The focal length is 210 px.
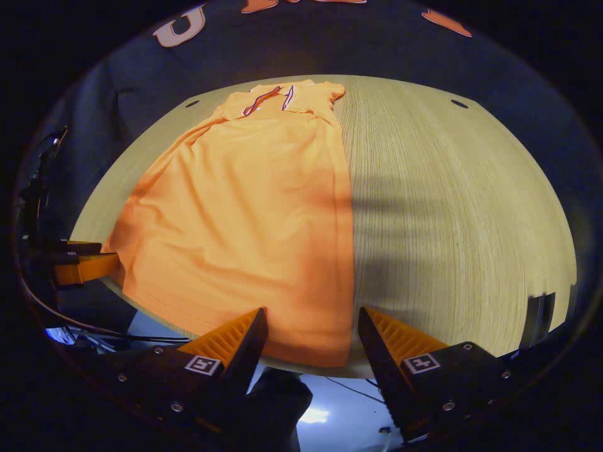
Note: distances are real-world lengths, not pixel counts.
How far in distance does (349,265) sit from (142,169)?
16.30 inches

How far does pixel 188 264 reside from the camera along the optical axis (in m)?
0.17

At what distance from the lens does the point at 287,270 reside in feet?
0.51

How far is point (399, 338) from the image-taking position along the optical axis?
0.09 m

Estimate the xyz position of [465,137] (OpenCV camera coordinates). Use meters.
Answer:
(0.286, -0.181, 0.235)

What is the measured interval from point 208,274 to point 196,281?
0.01m

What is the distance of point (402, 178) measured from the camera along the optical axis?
0.20m

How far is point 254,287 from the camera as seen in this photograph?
15.0 cm

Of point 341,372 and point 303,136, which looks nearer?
point 341,372

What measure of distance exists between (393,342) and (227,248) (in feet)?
0.50

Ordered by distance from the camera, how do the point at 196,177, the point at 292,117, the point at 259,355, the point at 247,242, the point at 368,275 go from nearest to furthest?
1. the point at 259,355
2. the point at 368,275
3. the point at 247,242
4. the point at 196,177
5. the point at 292,117

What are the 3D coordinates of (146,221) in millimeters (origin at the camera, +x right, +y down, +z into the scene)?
(-196, -7, 199)

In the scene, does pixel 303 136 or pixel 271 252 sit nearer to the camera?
pixel 271 252

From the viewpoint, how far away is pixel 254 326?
11.3cm

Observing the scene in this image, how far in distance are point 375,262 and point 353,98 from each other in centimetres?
38.4

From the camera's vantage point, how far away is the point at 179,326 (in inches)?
5.41

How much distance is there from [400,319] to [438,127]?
347 millimetres

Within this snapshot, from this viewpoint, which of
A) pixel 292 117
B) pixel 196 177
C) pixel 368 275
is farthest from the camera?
pixel 292 117

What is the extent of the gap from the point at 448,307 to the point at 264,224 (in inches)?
7.22

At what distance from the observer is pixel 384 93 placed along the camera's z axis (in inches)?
13.70

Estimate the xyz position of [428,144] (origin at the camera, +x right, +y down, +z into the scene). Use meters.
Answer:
(0.181, -0.135, 0.228)

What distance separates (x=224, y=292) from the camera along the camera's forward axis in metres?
0.15

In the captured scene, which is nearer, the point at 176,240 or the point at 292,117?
the point at 176,240
